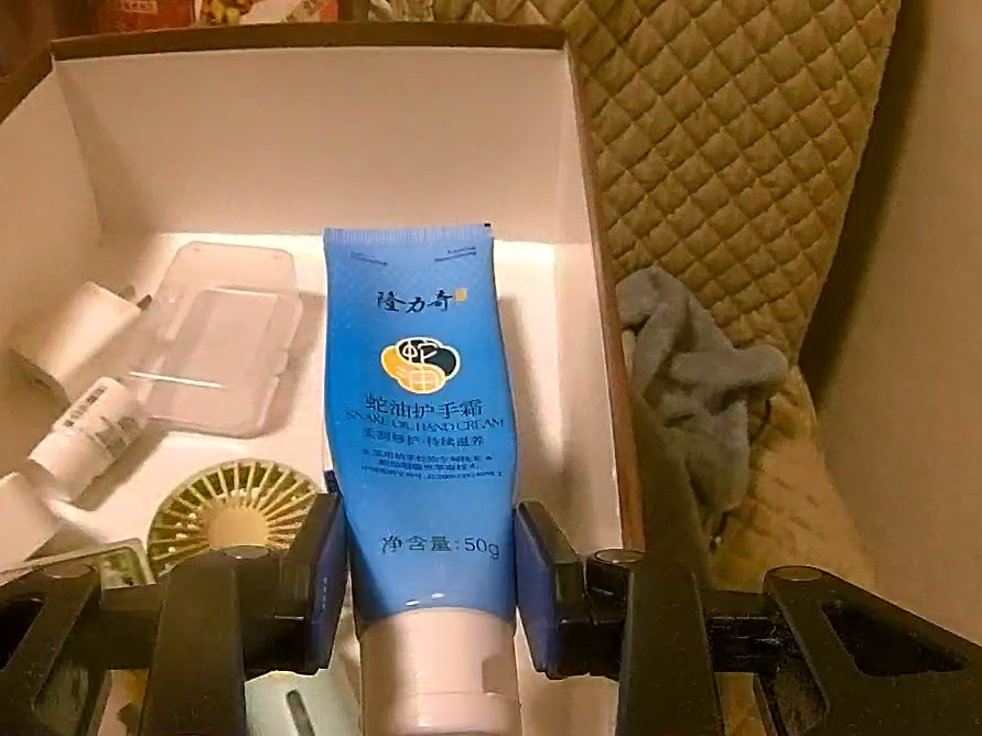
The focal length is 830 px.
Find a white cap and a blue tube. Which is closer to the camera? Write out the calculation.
White cap: pixel (434, 670), depth ~ 11.4 cm
Blue tube: pixel (422, 436), depth ~ 14.3 cm
Compare the depths: 11.4 < 14.3
Answer: white cap
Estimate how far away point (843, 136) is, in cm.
61.9
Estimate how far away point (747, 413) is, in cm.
65.1
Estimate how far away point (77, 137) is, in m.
0.38
